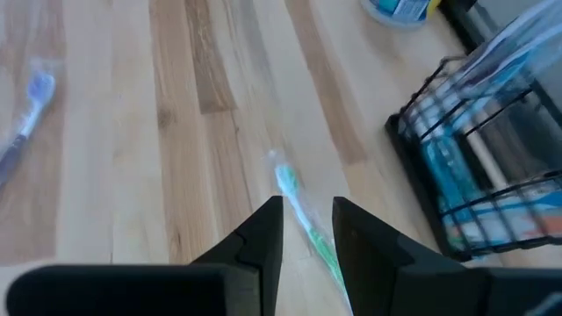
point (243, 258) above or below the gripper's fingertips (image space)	Below.
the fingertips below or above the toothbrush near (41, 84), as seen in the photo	Below.
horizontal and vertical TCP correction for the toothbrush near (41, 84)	24.4cm to the left / 2.7cm up.
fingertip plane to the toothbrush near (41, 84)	18.5cm.
